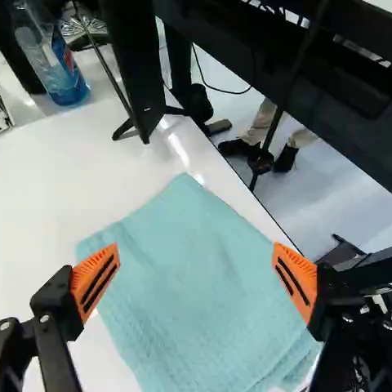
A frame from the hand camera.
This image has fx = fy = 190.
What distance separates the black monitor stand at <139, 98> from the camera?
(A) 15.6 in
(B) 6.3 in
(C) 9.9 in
C

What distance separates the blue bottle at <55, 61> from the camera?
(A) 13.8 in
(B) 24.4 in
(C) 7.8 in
A

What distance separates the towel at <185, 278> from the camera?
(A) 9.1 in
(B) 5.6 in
A

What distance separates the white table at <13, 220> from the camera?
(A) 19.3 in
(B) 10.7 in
B

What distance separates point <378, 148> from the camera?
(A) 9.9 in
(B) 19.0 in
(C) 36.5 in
A

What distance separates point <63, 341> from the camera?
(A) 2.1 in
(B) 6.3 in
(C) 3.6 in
C

